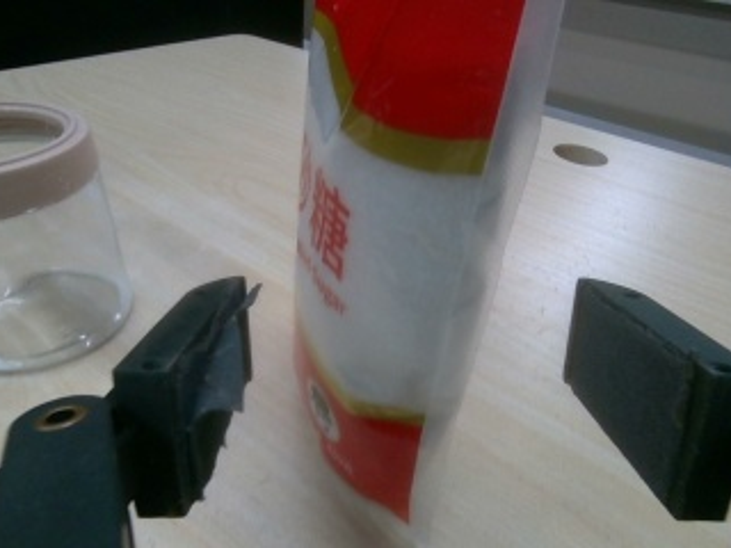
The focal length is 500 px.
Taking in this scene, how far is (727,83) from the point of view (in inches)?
37.93

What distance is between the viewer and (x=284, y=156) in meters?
0.40

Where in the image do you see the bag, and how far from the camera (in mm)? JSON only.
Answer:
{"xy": [405, 229], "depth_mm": 107}

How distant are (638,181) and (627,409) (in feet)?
1.18

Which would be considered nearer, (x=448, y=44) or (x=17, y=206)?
(x=448, y=44)

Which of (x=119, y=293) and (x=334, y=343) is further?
(x=119, y=293)

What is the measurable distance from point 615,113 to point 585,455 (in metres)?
1.09

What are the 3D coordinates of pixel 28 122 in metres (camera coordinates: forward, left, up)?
(0.210, 0.144, 0.065)

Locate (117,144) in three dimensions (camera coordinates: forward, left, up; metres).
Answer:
(0.404, 0.203, 0.106)

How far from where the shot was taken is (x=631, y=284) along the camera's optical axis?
0.918ft

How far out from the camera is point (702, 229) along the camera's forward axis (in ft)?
1.09

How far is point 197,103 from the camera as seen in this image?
1.585 ft

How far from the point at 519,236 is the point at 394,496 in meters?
0.21

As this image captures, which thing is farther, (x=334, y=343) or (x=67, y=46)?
(x=67, y=46)

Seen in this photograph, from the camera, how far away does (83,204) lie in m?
0.19

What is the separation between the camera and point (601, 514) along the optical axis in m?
0.17

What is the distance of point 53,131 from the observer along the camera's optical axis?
0.20 m

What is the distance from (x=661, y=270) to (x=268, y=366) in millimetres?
233
